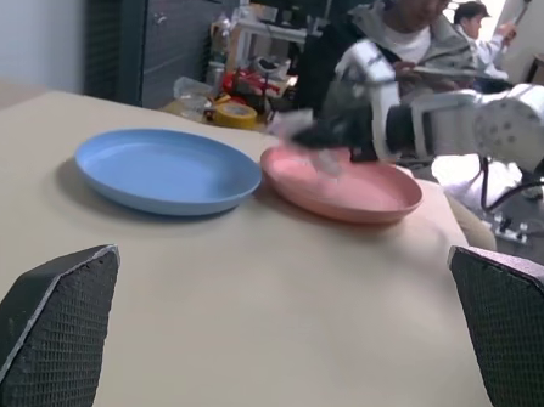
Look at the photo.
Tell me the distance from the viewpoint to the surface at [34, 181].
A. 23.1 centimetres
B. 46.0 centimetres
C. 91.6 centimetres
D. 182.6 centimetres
B
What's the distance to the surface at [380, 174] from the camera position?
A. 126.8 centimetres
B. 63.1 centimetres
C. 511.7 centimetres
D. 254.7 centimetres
B
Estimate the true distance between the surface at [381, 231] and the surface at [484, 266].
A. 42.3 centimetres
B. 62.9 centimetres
A
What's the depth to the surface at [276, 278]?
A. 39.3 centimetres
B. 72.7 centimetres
A
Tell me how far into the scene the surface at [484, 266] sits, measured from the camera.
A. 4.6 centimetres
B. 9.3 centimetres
B
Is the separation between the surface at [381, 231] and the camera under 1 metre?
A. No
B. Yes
B
